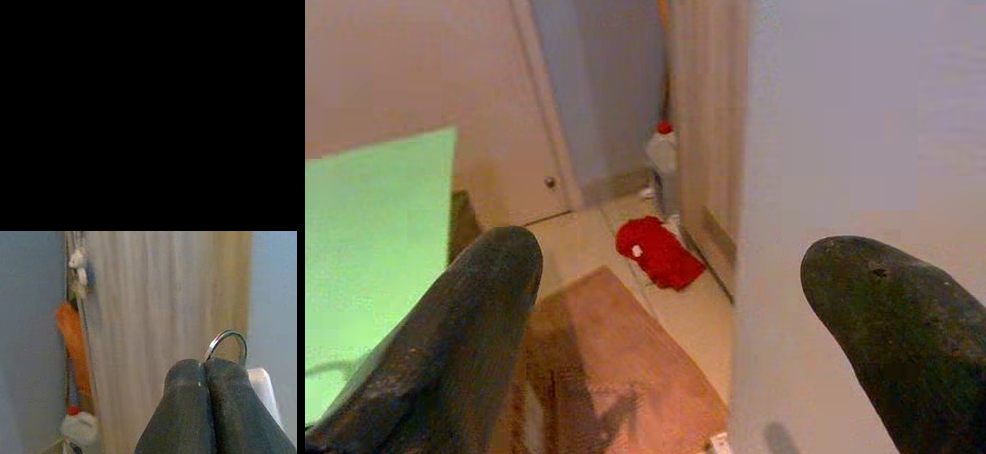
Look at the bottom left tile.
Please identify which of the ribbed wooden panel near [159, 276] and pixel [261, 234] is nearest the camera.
pixel [261, 234]
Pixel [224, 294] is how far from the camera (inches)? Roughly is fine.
about 23 inches
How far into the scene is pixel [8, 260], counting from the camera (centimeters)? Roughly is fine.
about 98 centimeters
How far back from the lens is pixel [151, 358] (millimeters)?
about 744 millimeters
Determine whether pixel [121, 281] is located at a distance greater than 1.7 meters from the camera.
nope
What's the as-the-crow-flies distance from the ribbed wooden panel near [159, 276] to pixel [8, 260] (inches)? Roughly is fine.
about 22 inches
